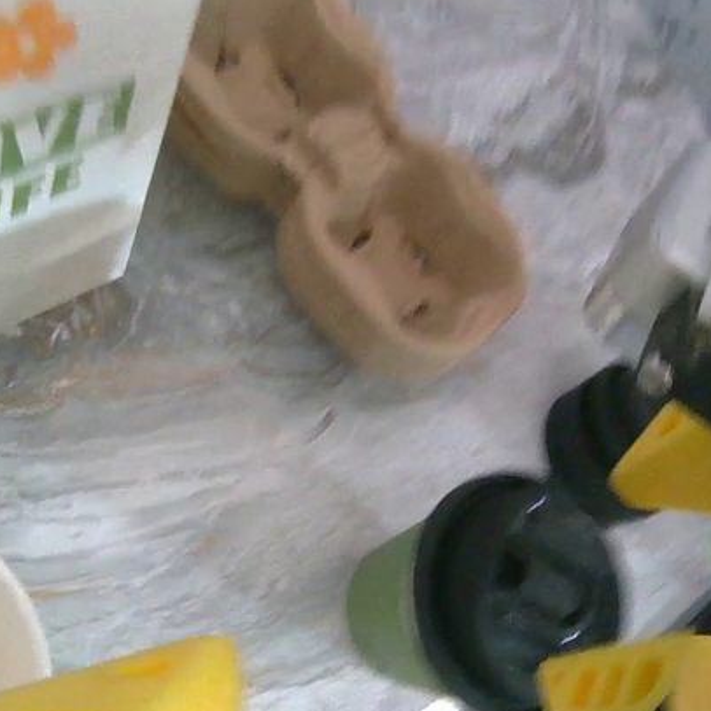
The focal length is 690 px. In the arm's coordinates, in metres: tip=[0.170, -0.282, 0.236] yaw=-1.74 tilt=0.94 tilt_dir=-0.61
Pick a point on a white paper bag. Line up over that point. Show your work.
White paper bag: at (23, 107)
Going straight down, the gripper lands at: (176, 680)
Error right in the picture ≈ -0.080 m
Error up in the picture ≈ 0.136 m
Picture right, in the arm's axes = (cos(yaw), sin(yaw)) = (cos(-1.74), sin(-1.74)) = (-0.168, -0.986)
Picture up, in the arm's axes = (-sin(yaw), cos(yaw)) = (0.986, -0.168)
Move = error right · picture right + error up · picture up = -0.080 · (-0.168, -0.986) + 0.136 · (0.986, -0.168) = (0.148, 0.056) m
Target = tip + move = (0.170, -0.282) + (0.148, 0.056) = (0.318, -0.226) m
Length of the move = √(0.148² + 0.056²) = 0.158 m
Lined up already (within 0.02 m)? 0.158 ≥ 0.02, so no
